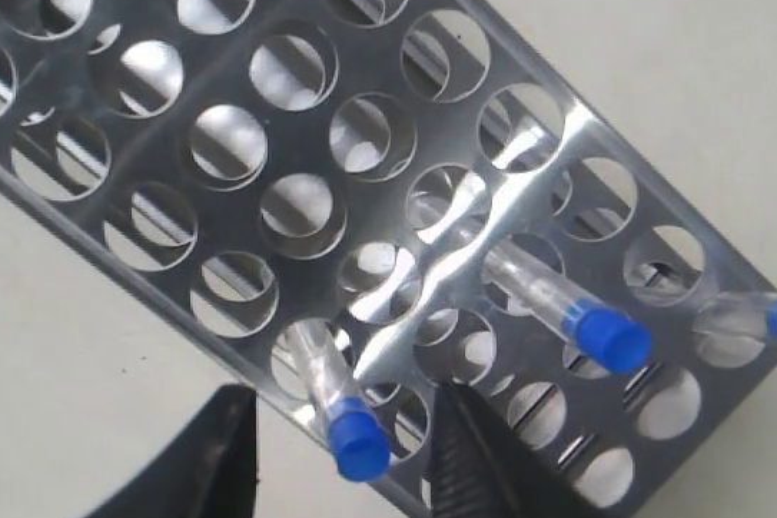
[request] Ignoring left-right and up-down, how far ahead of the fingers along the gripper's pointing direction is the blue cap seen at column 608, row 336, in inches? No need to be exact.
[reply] Approximately 1 in.
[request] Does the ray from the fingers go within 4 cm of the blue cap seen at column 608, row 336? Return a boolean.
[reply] false
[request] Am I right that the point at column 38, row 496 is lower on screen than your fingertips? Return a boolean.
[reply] True.
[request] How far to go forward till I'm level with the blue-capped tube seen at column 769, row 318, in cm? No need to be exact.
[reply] 5 cm more.
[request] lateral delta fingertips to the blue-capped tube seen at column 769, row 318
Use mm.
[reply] About 99 mm to the right, I think.
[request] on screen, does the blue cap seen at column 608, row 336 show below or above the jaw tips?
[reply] The blue cap seen at column 608, row 336 appears above the jaw tips in the photo.
